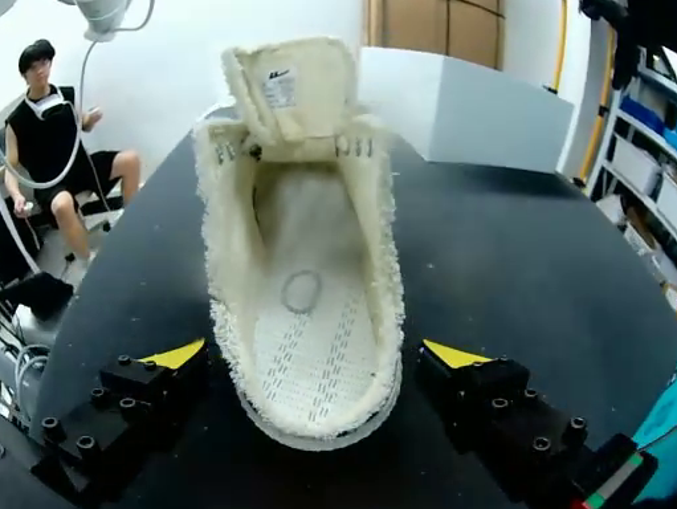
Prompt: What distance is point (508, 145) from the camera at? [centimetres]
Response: 33.9

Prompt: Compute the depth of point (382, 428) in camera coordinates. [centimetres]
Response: 11.4

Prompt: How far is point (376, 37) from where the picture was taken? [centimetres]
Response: 101.1

